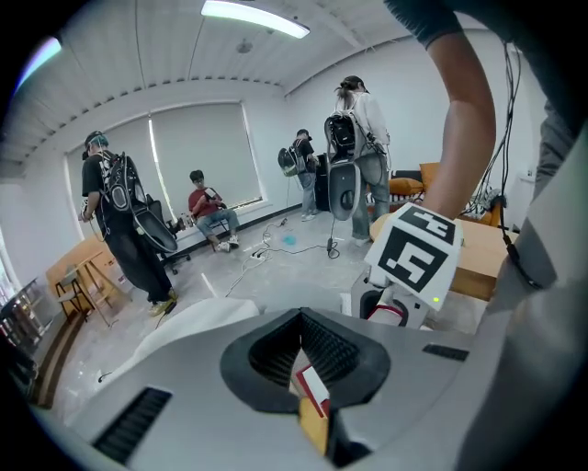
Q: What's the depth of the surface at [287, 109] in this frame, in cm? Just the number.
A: 234.7
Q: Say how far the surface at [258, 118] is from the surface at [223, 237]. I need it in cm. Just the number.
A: 236.2
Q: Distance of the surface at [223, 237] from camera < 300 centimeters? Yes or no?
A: yes
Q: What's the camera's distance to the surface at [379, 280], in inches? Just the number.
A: 5.2
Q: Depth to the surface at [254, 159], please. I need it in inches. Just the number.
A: 95.0
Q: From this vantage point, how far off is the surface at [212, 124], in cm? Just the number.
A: 180.7
